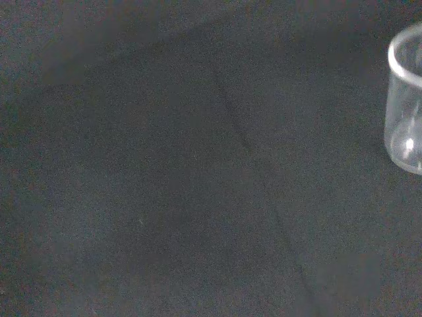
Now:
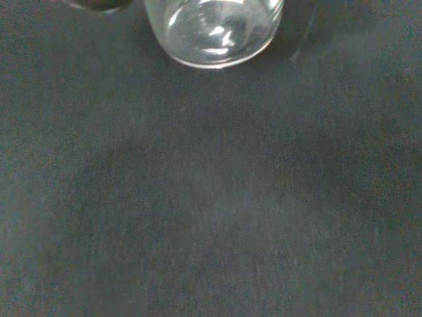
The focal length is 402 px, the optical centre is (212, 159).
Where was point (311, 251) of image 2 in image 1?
out of view
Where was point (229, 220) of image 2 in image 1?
out of view
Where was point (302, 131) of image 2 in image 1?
out of view
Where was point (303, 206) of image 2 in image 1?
out of view
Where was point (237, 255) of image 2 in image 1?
out of view
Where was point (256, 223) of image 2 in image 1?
out of view
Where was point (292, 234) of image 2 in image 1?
out of view
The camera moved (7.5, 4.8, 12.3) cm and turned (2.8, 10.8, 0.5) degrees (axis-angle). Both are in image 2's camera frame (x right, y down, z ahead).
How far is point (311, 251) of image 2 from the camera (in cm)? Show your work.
Match in image 1: out of view, so can't triangulate
Estimated depth ≈ 11.0 cm
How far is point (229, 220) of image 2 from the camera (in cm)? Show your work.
Match in image 1: out of view, so can't triangulate
Estimated depth ≈ 11.8 cm
